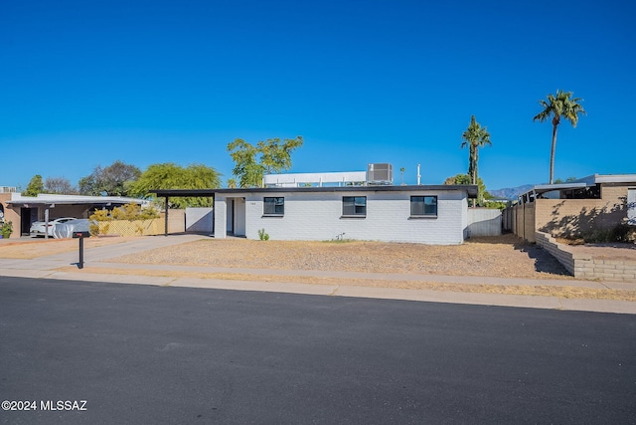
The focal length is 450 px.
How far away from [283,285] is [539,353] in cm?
727

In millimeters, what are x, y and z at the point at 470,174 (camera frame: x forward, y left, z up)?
(54812, -18713, 4633)

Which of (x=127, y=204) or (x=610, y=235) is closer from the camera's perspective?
(x=610, y=235)

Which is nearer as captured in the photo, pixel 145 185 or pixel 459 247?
pixel 459 247

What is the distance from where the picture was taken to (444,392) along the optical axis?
4684 millimetres

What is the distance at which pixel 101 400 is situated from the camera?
4.47m

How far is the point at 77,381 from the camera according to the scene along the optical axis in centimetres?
496

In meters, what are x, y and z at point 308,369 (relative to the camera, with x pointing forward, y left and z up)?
(5.39, 0.11, -1.89)

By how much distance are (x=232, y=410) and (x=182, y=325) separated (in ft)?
11.9

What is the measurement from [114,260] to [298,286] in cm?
936

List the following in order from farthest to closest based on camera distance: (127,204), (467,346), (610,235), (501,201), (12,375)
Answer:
(501,201) → (127,204) → (610,235) → (467,346) → (12,375)

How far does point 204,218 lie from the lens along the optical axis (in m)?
34.9

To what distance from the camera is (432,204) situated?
22.5 m

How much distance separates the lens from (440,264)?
49.2ft

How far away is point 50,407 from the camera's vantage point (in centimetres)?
433

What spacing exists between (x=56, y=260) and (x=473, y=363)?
58.3 ft

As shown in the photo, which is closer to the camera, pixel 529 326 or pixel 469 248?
pixel 529 326

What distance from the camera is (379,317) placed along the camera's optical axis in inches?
326

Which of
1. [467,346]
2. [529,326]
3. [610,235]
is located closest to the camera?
[467,346]

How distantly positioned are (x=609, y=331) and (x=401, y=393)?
4.48 m

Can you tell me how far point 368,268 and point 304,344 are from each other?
329 inches

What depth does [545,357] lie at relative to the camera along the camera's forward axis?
5.82 m

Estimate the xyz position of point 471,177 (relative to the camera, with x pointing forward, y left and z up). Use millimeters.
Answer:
(54344, -18674, 4230)
